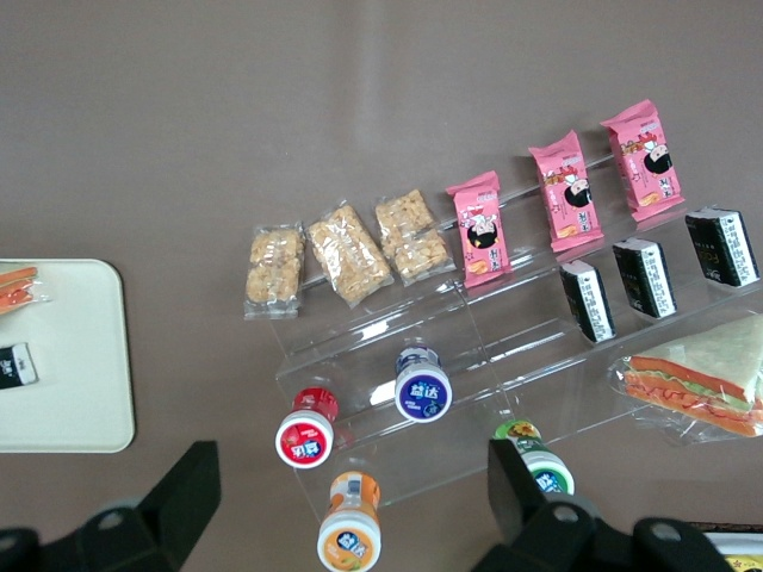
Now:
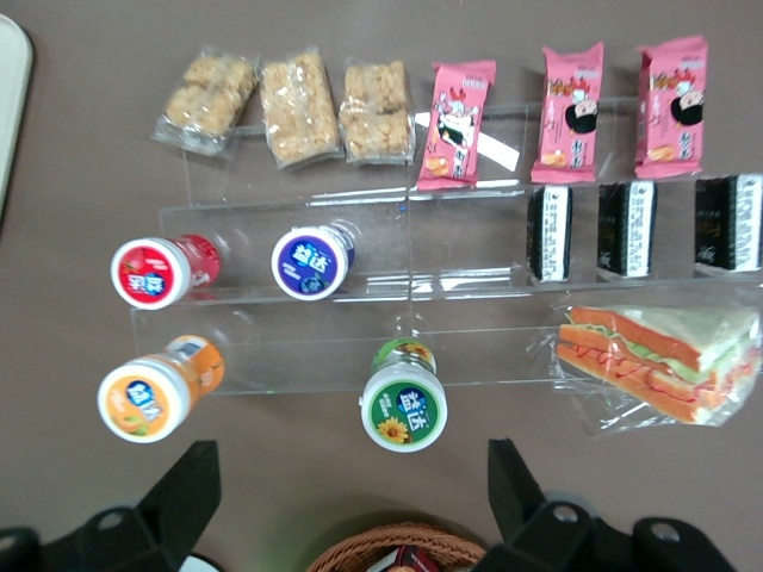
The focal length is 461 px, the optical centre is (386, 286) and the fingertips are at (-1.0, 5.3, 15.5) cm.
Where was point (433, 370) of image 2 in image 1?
[544, 443]
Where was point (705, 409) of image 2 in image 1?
[759, 424]
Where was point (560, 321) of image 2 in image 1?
[622, 368]
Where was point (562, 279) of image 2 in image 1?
[612, 336]
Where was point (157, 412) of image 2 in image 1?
[364, 549]
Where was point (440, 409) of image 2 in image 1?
[567, 479]
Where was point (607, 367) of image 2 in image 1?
[673, 401]
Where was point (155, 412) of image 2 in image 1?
[362, 550]
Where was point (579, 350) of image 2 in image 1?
[646, 389]
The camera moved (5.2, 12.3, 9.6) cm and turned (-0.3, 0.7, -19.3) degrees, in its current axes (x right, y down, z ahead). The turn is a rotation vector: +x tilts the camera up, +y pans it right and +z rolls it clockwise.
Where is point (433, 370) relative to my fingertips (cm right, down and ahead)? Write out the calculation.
In image 1: (544, 443)
Lens distortion: small
Corrected for the turn = (544, 443) rotated by (0.3, -0.7, 19.3) degrees = (478, 482)
Parallax in y = 482 - 370 = 112 px
Pixels from centre = 482 - 286 = 196 px
Depth = (focal length * move down - pixels from centre * move ahead) / parallax = (461 * 12.3 - 196 * 9.6) / 112 = (5670.3 - 1881.6) / 112 = 3788.7 / 112 = 33.8 cm
Right of the camera = (x - centre x) * depth / focal length = (433 - 386) * 33.8 / 461 = 3.4 cm
Down from the camera = (y - centre y) * depth / focal length = (370 - 286) * 33.8 / 461 = 6.2 cm
Offset = (right, down, depth) - fingertips = (3.4, 6.2, 33.8) - (-1.0, 5.3, 15.5) = (4.4, 0.9, 18.3) cm
Would the fingertips close on that exact spot? no
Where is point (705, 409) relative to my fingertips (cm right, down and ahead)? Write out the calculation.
In image 1: (759, 424)
Lens distortion: small
Corrected for the turn = (759, 424) rotated by (0.3, -0.7, 19.3) degrees = (684, 533)
Parallax in y = 533 - 409 = 124 px
Pixels from centre = 533 - 286 = 247 px
Depth = (focal length * move down - pixels from centre * move ahead) / parallax = (461 * 12.3 - 247 * 9.6) / 124 = (5670.3 - 2371.2) / 124 = 3299.1 / 124 = 26.6 cm
Right of the camera ≈ 18.6 cm
Down from the camera ≈ 7.2 cm
Offset = (right, down, depth) - fingertips = (18.6, 7.2, 26.6) - (-1.0, 5.3, 15.5) = (19.6, 1.9, 11.1) cm
Would the fingertips close on that exact spot? no
